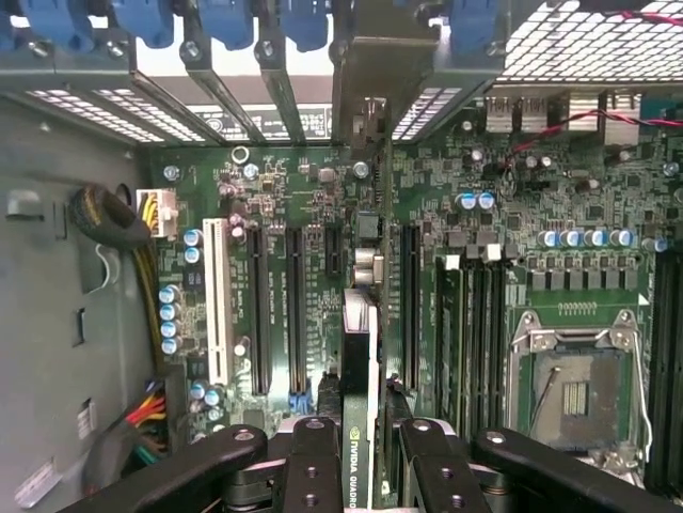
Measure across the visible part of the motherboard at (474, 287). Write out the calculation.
True size ≈ 27.5 cm
Edges: (159, 259), (652, 303)
Apparent size = √((652 - 159)² + (303 - 259)²) = 495 px
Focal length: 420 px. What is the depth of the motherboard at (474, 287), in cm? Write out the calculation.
Depth = focal length · true size / apparent size = 420 · 27.5 / 495 = 23.3 cm
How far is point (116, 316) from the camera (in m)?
0.197
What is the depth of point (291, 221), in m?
0.226
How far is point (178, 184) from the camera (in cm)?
22.2
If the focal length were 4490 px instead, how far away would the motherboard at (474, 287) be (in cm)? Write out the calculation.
Depth = focal length · true size / apparent size = 4490 · 27.5 / 495 = 249.4 cm
